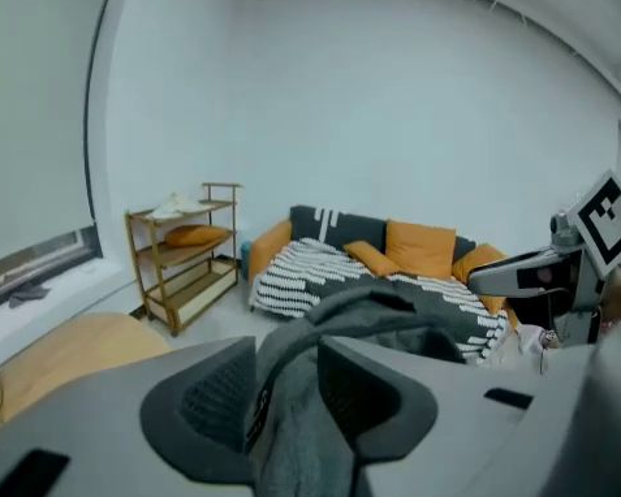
Operator: Find which of the spot at column 402, row 256 and the spot at column 330, row 280 lies farther from the camera.
Robot: The spot at column 402, row 256
Operator: Give me the depth of the spot at column 275, row 230.
Robot: About 5 feet
Operator: In terms of depth, which comes first from the camera: the spot at column 340, row 143 or the spot at column 211, row 320?
Robot: The spot at column 211, row 320
Operator: Please identify which of the spot at column 261, row 77 and the spot at column 460, row 310 is nearest the camera.
Robot: The spot at column 460, row 310
Operator: Now find how far the spot at column 211, row 320 is from the spot at column 460, row 310.
Robot: About 6 feet
Operator: If you measured straight from the spot at column 340, row 143 to the spot at column 330, row 280 with a ruler, what would you get?
Robot: About 4 feet
